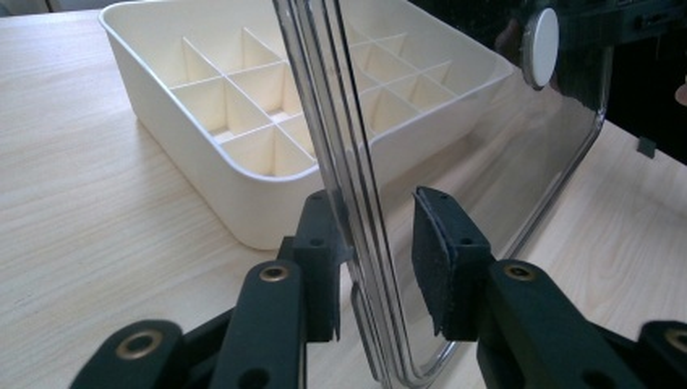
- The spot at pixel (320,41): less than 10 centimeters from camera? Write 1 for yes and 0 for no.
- 1
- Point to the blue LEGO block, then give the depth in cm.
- I don't see the blue LEGO block anywhere in the frame.
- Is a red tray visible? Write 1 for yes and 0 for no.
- 0
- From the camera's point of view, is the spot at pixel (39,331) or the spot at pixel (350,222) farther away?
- The spot at pixel (39,331) is the farther one.
